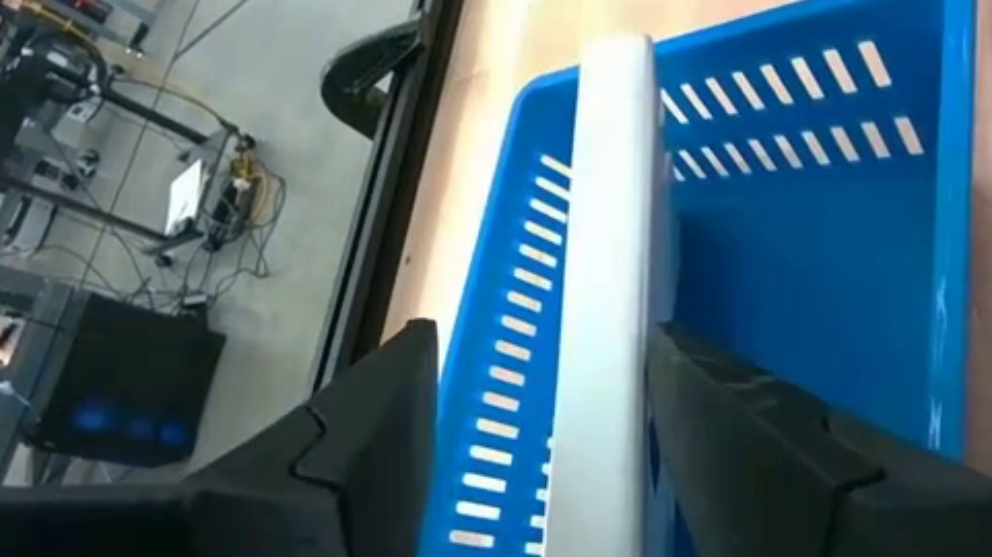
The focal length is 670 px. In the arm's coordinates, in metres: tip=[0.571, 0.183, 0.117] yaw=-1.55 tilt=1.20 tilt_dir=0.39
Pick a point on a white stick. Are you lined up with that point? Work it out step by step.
White stick: pixel (613, 289)
Spot straight below the gripper: (574, 367)
Gap right in the picture ≈ 0.009 m
Gap up in the picture ≈ 0.012 m
Picture right, in the arm's axes = (cos(yaw), sin(yaw)) = (cos(-1.55), sin(-1.55)) = (0.021, -1.000)
Picture up, in the arm's axes = (-sin(yaw), cos(yaw)) = (1.000, 0.021)
Move = gap right × picture right + gap up × picture up = 0.009 × (0.021, -1.000) + 0.012 × (1.000, 0.021) = (0.012, -0.009) m
New position = tip + move = (0.571, 0.183) + (0.012, -0.009) = (0.583, 0.174) m
Distance to move = √(0.012² + (-0.009)²) = 0.015 m
Lined up (within 0.02 m)? 0.015 < 0.02, so yes
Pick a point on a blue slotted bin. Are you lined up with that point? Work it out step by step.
Blue slotted bin: pixel (809, 248)
Spot straight below the gripper: (574, 367)
Gap right in the picture ≈ 0.027 m
Gap up in the picture ≈ 0.054 m
Picture right, in the arm's axes = (cos(yaw), sin(yaw)) = (cos(-1.55), sin(-1.55)) = (0.021, -1.000)
Picture up, in the arm's axes = (-sin(yaw), cos(yaw)) = (1.000, 0.021)
Move = gap right × picture right + gap up × picture up = 0.027 × (0.021, -1.000) + 0.054 × (1.000, 0.021) = (0.055, -0.026) m
New position = tip + move = (0.571, 0.183) + (0.055, -0.026) = (0.626, 0.157) m
Distance to move = √(0.055² + (-0.026)²) = 0.061 m
Lined up (within 0.02 m)? 0.061 ≥ 0.02, so no
